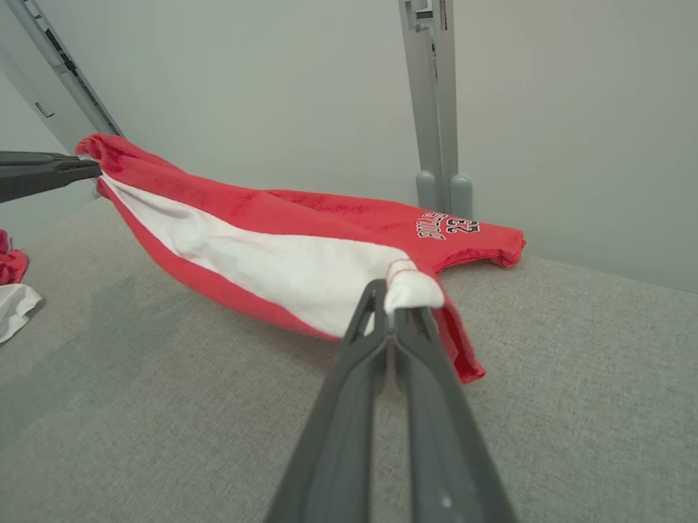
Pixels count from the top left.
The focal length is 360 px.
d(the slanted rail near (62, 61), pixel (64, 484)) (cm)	121.7
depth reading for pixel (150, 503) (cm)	22.6
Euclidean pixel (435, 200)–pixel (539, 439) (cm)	53.8
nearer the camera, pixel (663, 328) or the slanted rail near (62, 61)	pixel (663, 328)
